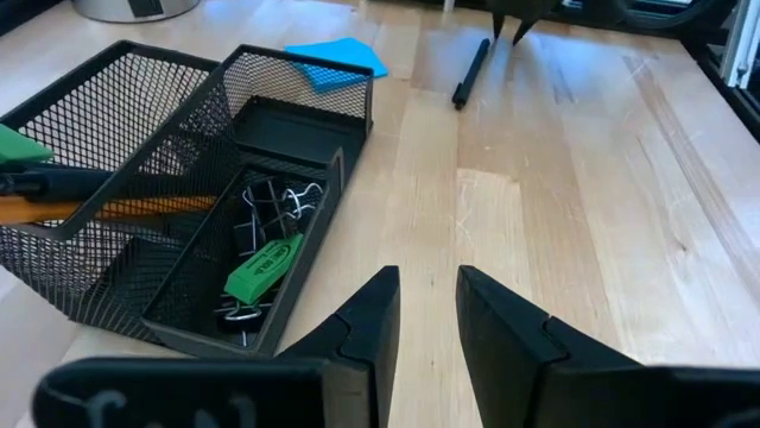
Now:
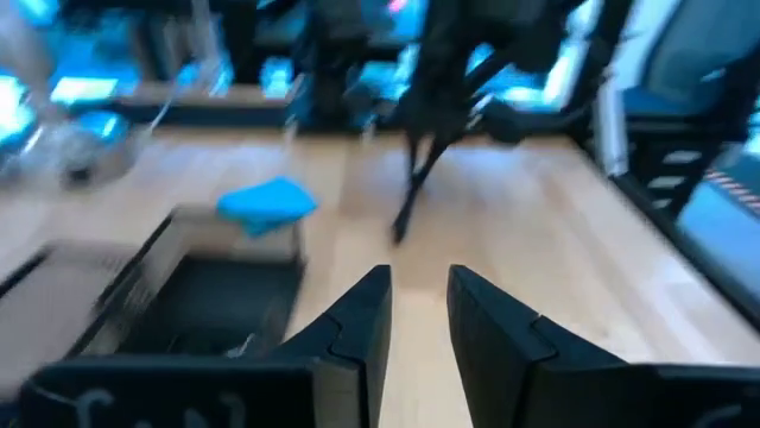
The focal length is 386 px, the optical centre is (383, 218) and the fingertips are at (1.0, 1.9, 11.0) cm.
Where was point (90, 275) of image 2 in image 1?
[166, 79]
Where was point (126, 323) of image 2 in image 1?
[191, 143]
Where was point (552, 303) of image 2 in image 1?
[630, 206]
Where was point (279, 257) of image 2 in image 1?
[347, 113]
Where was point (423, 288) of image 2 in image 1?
[494, 171]
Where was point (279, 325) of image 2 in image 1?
[341, 179]
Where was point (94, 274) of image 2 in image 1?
[170, 79]
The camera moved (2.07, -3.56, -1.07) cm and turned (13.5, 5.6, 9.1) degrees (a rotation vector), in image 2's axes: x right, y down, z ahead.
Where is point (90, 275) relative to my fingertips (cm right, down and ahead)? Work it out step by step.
Same point in image 1: (166, 79)
Lens distortion: small
With the camera's turn undone = (166, 79) rotated by (-13.5, -5.6, -9.1) degrees = (112, 208)
Shift in y = 208 − 275 = -67 px
Pixels from centre = 208 − 218 = -10 px
Depth = (focal length × move down − pixels from centre × move ahead) ÷ shift = (386 × (-3.56) − (-10) × (-1.07)) ÷ (-67) = (-1374.16 − 10.7) ÷ (-67) = -1384.86 ÷ (-67) = 20.7 cm
Right of the camera ≈ -15.9 cm
Down from the camera ≈ 3.1 cm
From the fingertips = (right, down, depth) − fingertips = (-15.9, 3.1, 20.7) − (1.0, 1.9, 11.0) = (-16.9, 1.2, 9.7) cm
Is that point where the fingertips would close? no
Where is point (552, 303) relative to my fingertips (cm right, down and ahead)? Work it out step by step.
Same point in image 1: (630, 206)
Lens distortion: small
With the camera's turn undone = (630, 206) rotated by (-13.5, -5.6, -9.1) degrees = (584, 261)
Shift in y = 261 − 303 = -42 px
Pixels from centre = 261 − 218 = 43 px
Depth = (focal length × move down − pixels from centre × move ahead) ÷ shift = (386 × (-3.56) − 43 × (-1.07)) ÷ (-42) = (-1374.16 − (-46.01)) ÷ (-42) = -1328.15 ÷ (-42) = 31.6 cm
Right of the camera ≈ 14.0 cm
Down from the camera ≈ 7.0 cm
From the fingertips = (right, down, depth) − fingertips = (14.0, 7.0, 31.6) − (1.0, 1.9, 11.0) = (13.0, 5.1, 20.6) cm
Is that point where the fingertips would close? no
